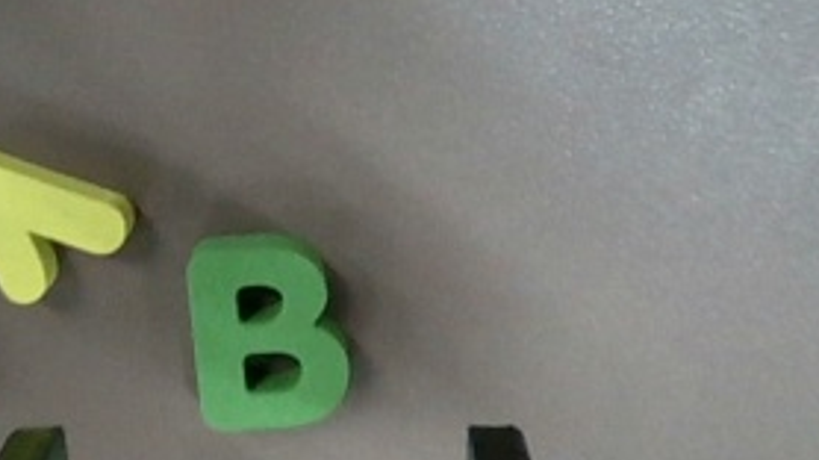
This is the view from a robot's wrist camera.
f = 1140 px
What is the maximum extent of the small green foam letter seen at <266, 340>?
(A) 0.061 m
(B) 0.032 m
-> B
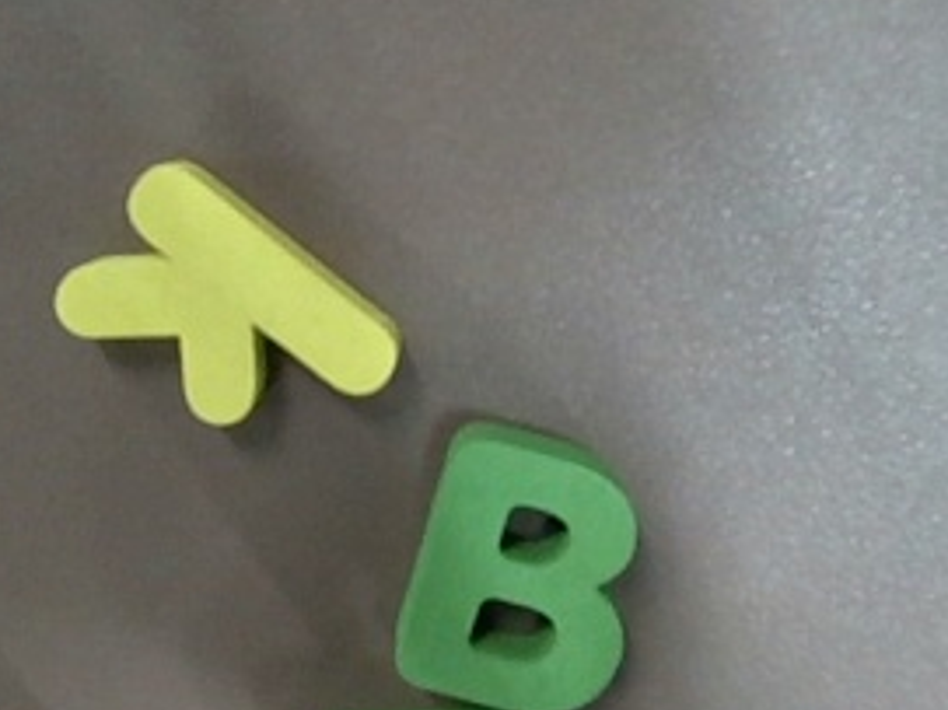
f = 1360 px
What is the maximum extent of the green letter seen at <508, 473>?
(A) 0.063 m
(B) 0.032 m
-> B
